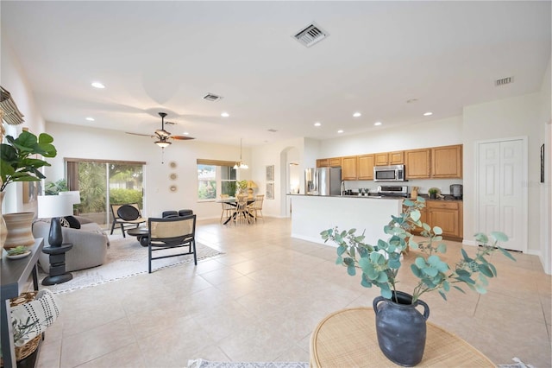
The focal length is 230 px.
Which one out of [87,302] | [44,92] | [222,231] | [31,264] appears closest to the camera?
[31,264]

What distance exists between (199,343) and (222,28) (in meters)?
2.89

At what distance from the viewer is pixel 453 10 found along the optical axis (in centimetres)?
206

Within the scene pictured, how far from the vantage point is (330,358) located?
1.01 m

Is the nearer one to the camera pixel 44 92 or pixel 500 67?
pixel 500 67

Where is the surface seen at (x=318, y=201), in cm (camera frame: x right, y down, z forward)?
(93, 38, 497)

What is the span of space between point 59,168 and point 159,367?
641cm

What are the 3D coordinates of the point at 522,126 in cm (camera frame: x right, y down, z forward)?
(437, -102, 406)

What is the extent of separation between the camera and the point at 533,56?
111 inches

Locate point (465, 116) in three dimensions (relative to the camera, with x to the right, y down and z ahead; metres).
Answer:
(3.84, -1.38, 4.64)

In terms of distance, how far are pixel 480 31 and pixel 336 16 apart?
1542mm

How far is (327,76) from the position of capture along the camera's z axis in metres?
3.29

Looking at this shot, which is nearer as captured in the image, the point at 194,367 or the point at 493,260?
the point at 194,367

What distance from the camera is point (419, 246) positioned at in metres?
1.07

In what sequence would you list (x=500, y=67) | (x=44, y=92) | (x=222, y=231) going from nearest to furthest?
(x=500, y=67) → (x=44, y=92) → (x=222, y=231)

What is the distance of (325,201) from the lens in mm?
4844

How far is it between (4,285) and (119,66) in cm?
279

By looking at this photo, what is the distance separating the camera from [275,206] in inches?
343

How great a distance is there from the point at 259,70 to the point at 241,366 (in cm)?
321

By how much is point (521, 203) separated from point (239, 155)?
794 cm

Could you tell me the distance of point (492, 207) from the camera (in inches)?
172

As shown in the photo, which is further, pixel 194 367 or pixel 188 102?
pixel 188 102

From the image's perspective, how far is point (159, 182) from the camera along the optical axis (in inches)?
287
